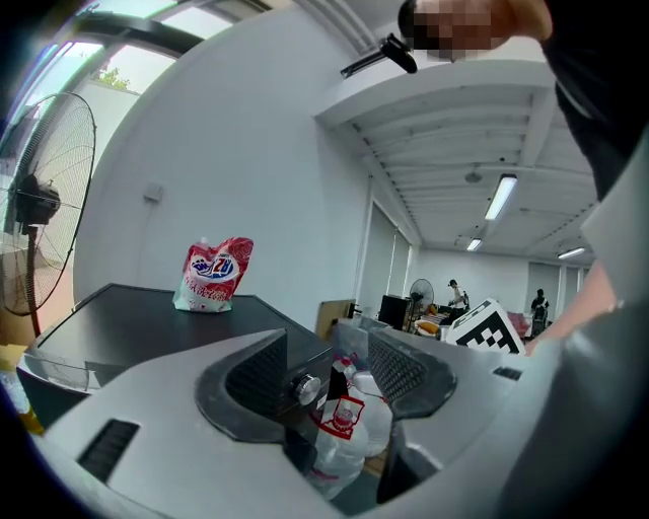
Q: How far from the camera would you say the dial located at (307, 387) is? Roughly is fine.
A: 0.24 metres
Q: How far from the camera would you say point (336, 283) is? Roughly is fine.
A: 1.62 metres
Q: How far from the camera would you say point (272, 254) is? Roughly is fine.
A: 1.02 metres
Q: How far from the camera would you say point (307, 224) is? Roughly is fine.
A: 1.24 metres
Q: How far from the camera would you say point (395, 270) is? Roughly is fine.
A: 3.81 metres
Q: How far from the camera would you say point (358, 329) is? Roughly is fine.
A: 1.38 metres
